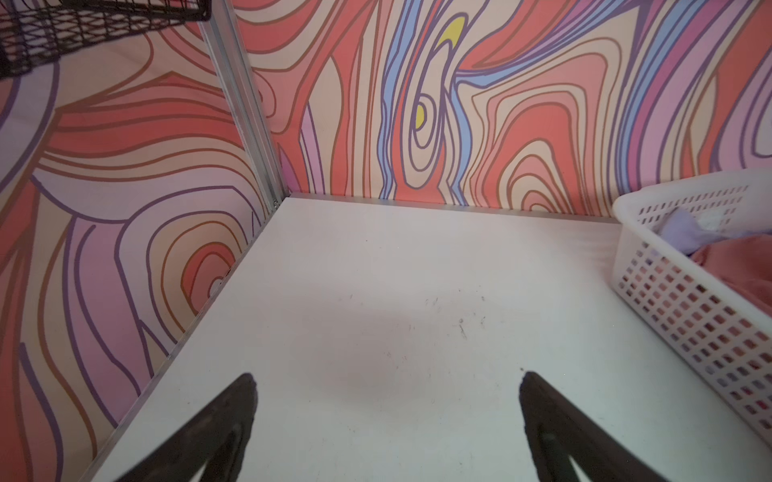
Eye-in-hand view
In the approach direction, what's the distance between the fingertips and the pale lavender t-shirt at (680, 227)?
21.5 centimeters
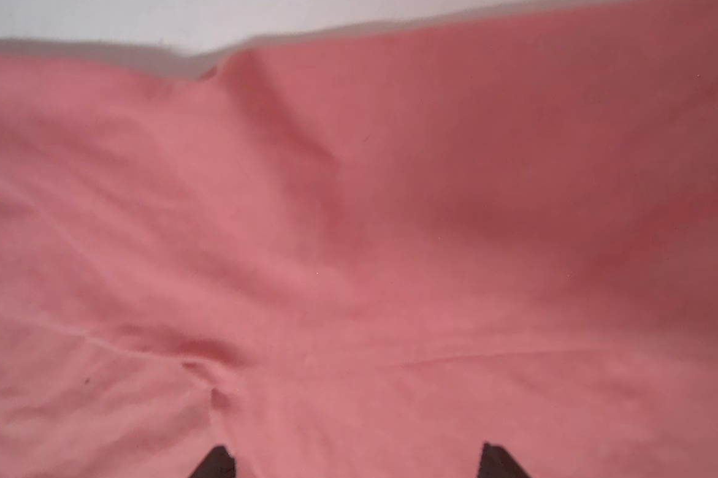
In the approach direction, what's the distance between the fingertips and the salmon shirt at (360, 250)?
8.9 centimeters
